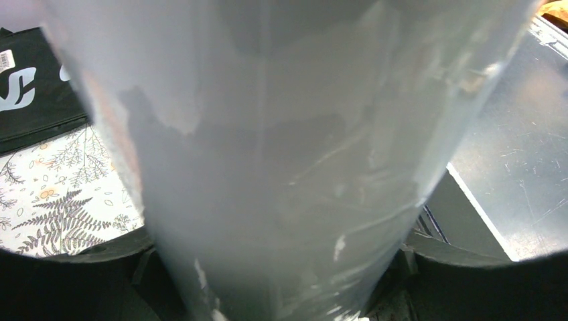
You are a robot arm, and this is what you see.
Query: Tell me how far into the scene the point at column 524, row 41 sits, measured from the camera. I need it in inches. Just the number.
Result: 22.7
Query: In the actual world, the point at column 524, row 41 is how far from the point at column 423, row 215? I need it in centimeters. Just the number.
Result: 50.3
